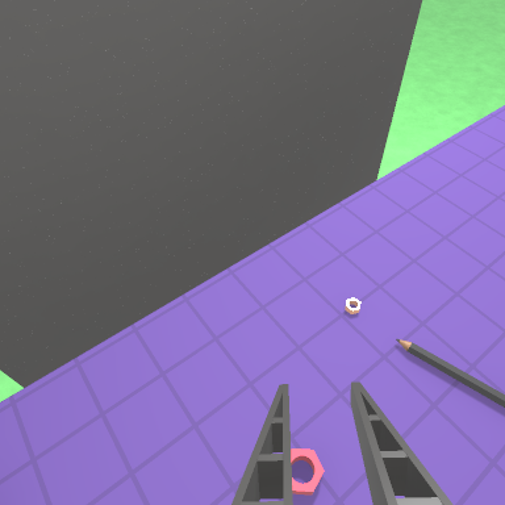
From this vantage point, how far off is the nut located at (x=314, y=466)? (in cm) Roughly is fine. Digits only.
27

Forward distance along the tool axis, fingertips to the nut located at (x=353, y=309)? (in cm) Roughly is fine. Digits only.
21

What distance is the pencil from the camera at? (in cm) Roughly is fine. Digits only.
31

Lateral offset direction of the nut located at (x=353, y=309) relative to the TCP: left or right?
right

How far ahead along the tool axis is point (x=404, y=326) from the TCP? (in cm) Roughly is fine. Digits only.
21

